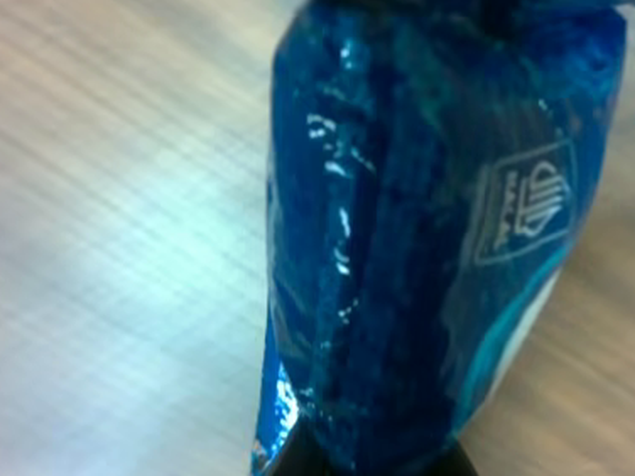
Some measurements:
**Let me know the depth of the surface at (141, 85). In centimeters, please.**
9.8 centimeters

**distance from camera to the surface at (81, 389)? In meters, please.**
0.134 meters

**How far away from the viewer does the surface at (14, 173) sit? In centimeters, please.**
11.0 centimeters

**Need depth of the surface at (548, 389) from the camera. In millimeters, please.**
111 millimeters

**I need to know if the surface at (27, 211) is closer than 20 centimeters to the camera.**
Yep

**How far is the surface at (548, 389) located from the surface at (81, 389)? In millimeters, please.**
105 millimeters

